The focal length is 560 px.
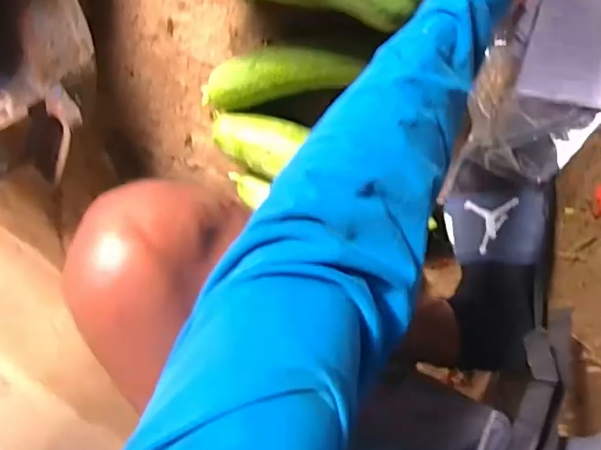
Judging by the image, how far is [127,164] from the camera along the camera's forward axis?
0.868m

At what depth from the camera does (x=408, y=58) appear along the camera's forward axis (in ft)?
1.110

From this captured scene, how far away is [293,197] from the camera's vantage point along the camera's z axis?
0.963 ft

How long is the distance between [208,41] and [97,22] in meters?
0.240

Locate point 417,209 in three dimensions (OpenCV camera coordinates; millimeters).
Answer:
(69, -9, 325)

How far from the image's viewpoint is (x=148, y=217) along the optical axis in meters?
0.308

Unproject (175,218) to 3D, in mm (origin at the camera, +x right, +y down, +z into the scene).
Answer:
(-73, -3, 316)

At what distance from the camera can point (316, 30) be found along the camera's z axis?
65.2 centimetres

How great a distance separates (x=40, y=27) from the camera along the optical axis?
61.6 centimetres

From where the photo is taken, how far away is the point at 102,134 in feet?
2.821

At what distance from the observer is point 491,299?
54.6 centimetres

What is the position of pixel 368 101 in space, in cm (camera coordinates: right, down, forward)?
(3.8, -7.2, 32.0)

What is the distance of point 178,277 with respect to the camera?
312mm
